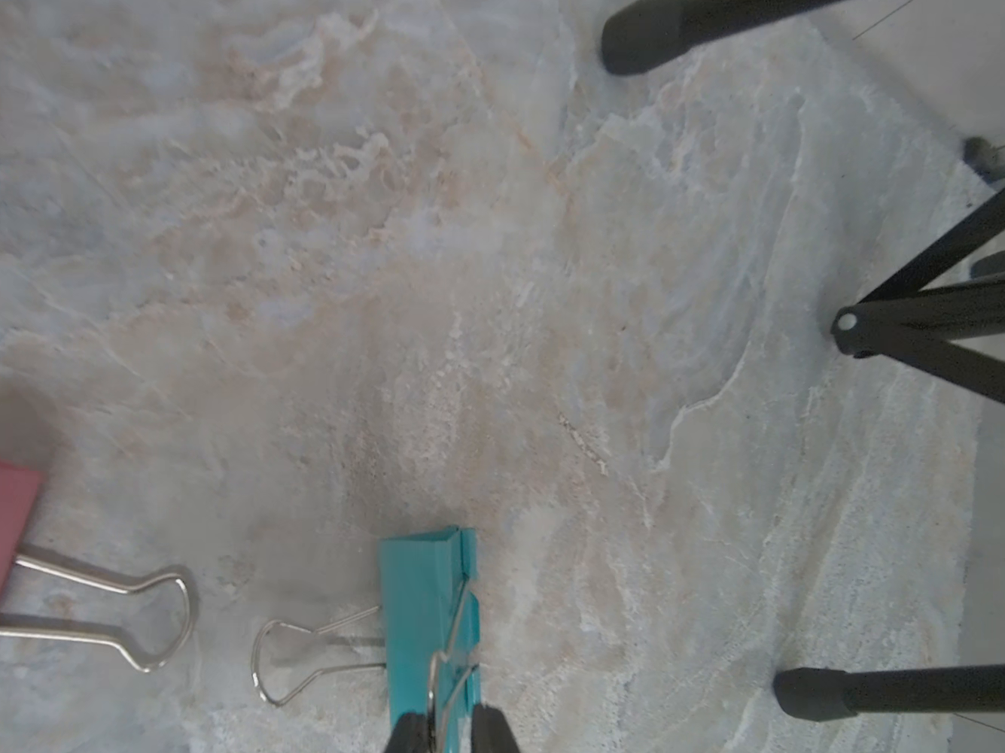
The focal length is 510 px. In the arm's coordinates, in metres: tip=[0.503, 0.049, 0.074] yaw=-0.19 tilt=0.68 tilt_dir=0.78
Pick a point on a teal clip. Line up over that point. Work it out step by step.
Teal clip: at (427, 614)
Where the gripper would land: (386, 664)
Error right in the picture ≈ 0.008 m
Error up in the picture ≈ 0.013 m
Picture right, in the arm's axes = (cos(yaw), sin(yaw)) = (cos(-0.19), sin(-0.19)) = (0.982, -0.189)
Picture up, in the arm's axes = (-sin(yaw), cos(yaw)) = (0.189, 0.982)
Move = error right × picture right + error up × picture up = 0.008 × (0.982, -0.189) + 0.013 × (0.189, 0.982) = (0.010, 0.011) m
New position = tip + move = (0.503, 0.049) + (0.010, 0.011) = (0.513, 0.060) m
Distance to move = √(0.010² + 0.011²) = 0.015 m
Lined up before moving (within 0.02 m)? 0.015 < 0.02, so yes
